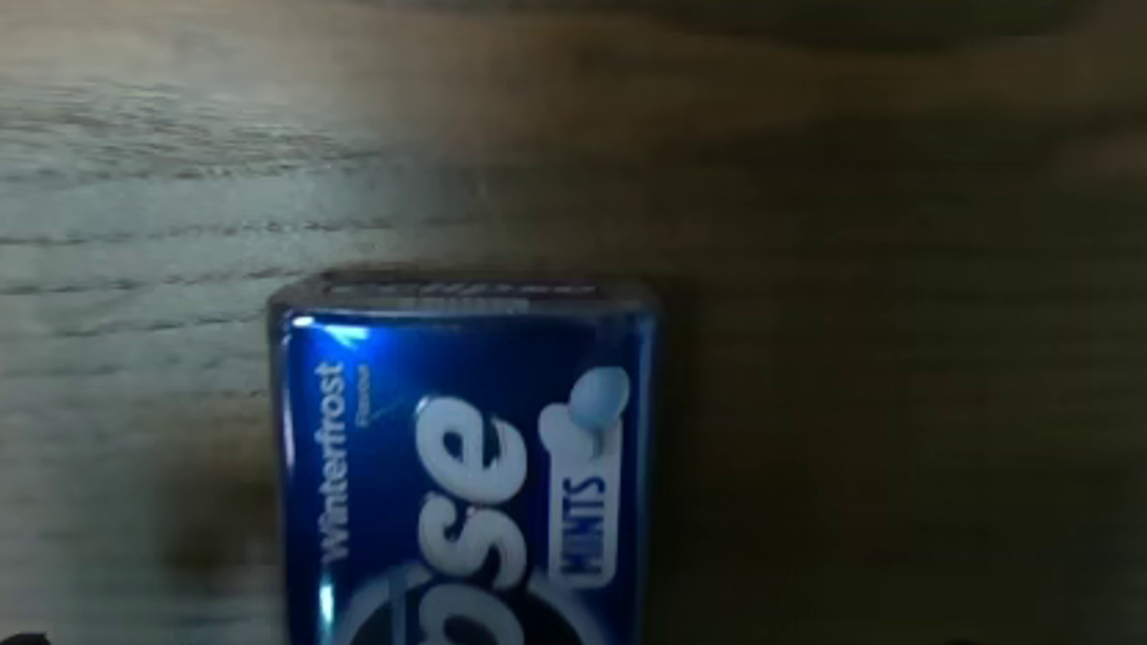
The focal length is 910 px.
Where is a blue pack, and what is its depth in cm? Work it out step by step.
Position in the image: (461, 384)
Edges: (285, 563), (643, 563)
Apparent span = 643 − 285 = 358 px
Physical span ≈ 3.8 cm
Distance from the camera = focal length × physical span ÷ apparent span = 910 × 3.8 ÷ 358 = 9.7 cm
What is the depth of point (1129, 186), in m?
0.113
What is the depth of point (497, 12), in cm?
10.6
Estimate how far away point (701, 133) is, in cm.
11.0
